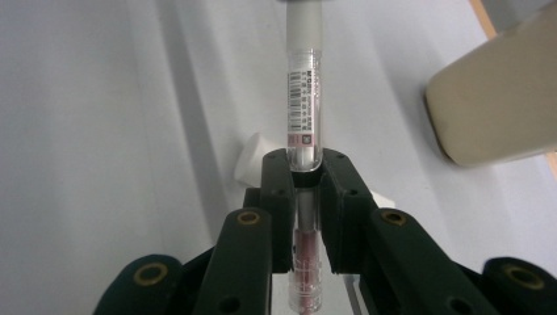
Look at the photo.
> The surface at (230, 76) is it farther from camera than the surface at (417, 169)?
no
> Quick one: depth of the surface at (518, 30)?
about 0.178 m
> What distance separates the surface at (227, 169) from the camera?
about 0.144 m
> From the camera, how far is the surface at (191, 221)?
about 0.128 m
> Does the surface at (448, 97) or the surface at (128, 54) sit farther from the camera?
the surface at (448, 97)
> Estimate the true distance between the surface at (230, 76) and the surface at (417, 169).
about 0.148 m
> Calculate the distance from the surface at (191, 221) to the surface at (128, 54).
about 0.087 m
